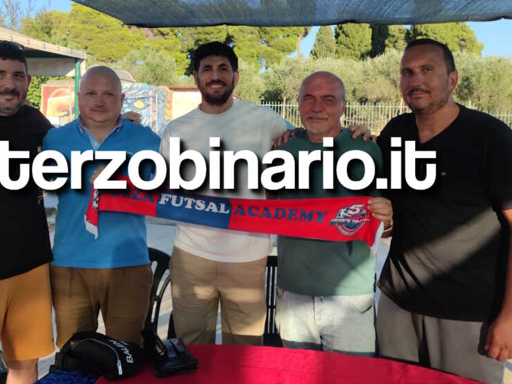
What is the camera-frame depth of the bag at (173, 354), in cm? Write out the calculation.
Edges: (145, 325), (184, 373)
Physical size across the view ≈ 19.8 cm
Apparent size = √((184 - 145)² + (373 - 325)²) = 62 px
Focal length ≈ 480 px
Depth = focal length · physical size / apparent size = 480 · 19.8 / 62 = 153.3 cm
